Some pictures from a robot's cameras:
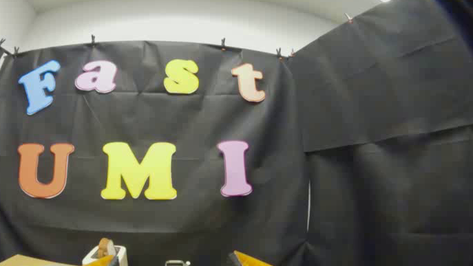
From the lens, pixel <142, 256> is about 31.4 inches away.
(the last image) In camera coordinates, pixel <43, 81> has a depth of 37.8 inches.
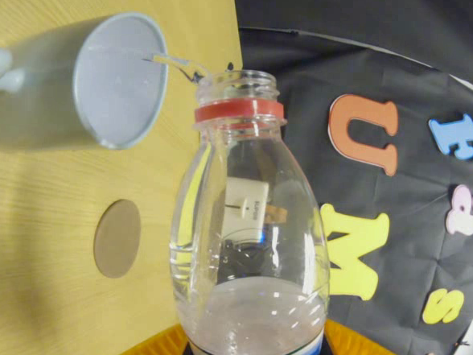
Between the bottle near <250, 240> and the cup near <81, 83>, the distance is 3.6 inches.
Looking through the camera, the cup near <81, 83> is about 3.2 inches away.
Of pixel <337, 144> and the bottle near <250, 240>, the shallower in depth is the bottle near <250, 240>.
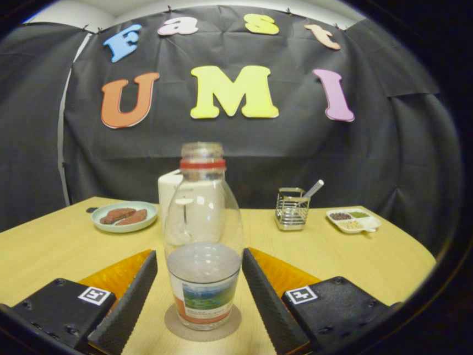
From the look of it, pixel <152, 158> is 26.7 inches from the camera.
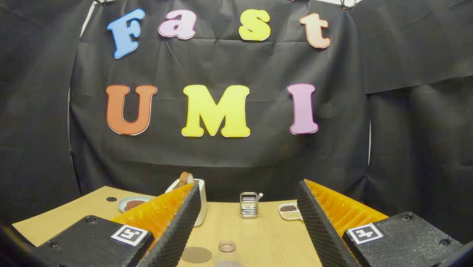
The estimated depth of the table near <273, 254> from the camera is 20.8 inches.
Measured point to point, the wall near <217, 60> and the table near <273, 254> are 42.1 inches apart.
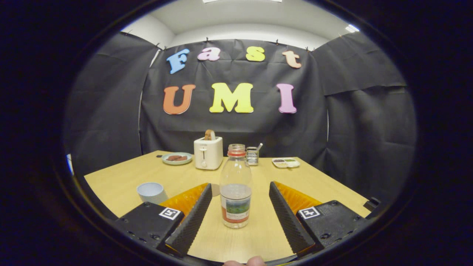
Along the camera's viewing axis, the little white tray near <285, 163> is 25.3 inches out.
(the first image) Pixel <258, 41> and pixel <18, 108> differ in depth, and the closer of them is pixel <18, 108>.
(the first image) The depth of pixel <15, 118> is 32.6 inches.
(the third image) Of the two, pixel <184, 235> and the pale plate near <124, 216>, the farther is the pale plate near <124, 216>.
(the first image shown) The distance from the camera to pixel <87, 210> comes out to 31.5 inches.
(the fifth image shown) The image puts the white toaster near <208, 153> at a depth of 22.6 inches.
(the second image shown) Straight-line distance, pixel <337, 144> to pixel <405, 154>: 12.3 inches.
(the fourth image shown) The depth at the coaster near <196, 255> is 20.5 inches.
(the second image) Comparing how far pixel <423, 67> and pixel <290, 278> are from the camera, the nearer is pixel <290, 278>.
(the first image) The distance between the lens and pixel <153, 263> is 31.6 inches.
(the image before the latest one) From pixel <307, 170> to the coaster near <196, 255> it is 29.7 inches.
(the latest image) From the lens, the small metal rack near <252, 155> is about 26.7 inches away.
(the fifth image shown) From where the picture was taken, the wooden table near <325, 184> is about 15.0 inches away.
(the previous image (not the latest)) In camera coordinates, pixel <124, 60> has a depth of 42.4 inches.
